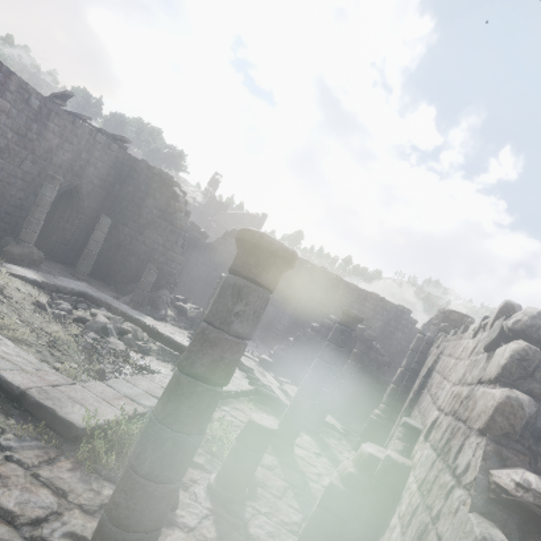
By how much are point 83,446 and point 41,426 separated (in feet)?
2.58

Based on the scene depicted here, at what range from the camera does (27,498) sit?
16.8 feet

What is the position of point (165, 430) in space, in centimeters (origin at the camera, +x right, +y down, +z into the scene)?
(-95, 148, 379)

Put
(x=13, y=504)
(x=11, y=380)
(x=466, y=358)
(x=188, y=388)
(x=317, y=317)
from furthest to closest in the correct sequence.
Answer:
1. (x=317, y=317)
2. (x=11, y=380)
3. (x=466, y=358)
4. (x=13, y=504)
5. (x=188, y=388)

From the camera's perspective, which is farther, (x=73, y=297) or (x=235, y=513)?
(x=73, y=297)

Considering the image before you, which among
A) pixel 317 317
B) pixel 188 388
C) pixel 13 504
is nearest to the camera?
pixel 188 388

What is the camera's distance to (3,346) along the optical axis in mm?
8460

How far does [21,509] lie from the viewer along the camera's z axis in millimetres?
4892

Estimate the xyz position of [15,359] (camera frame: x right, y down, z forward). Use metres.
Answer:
(-4.61, 1.70, 8.05)

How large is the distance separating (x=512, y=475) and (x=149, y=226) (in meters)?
23.8

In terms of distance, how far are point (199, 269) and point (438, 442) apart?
30.6 m

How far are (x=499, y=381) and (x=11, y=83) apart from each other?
21431 mm

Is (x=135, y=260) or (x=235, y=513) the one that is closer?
(x=235, y=513)

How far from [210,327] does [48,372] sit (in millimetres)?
5799

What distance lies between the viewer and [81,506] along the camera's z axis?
17.6ft

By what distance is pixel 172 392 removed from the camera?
12.7ft

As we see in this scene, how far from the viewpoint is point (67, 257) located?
80.7ft

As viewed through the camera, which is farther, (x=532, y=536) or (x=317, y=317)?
(x=317, y=317)

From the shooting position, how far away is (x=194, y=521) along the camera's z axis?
601 centimetres

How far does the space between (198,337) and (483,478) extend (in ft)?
8.68

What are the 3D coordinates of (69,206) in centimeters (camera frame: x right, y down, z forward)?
(-1045, -310, 2419)

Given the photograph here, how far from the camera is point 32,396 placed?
277 inches

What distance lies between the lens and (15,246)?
18210mm
